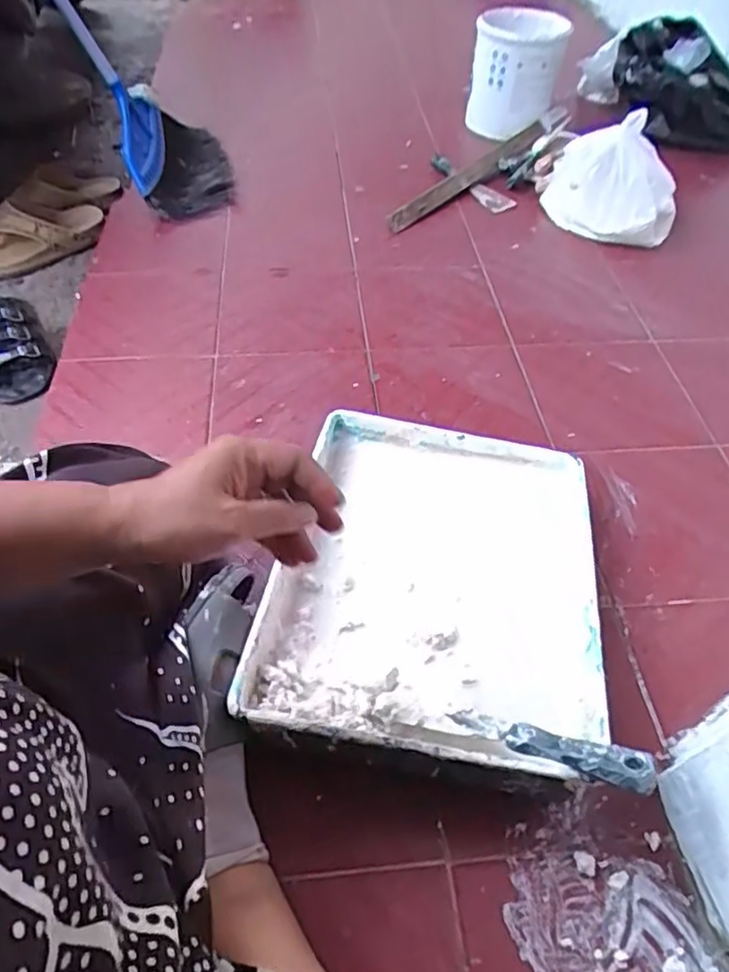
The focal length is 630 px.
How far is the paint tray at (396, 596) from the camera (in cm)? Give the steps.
Opposite edges: (234, 677), (611, 742)
Actual size ≈ 36.0 cm
Size in pixels = sqrt((611 - 234)^2 + (742 - 677)^2) = 383 px
Depth = focal length * actual size / size in pixels = 630 * 36.0 / 383 = 59.2 cm
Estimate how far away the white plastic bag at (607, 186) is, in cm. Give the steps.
Opposite edges: (637, 109), (637, 247)
Actual size ≈ 23.2 cm
Size in pixels = 247 - 109 = 138 px
Depth = focal length * actual size / size in pixels = 630 * 23.2 / 138 = 105.9 cm
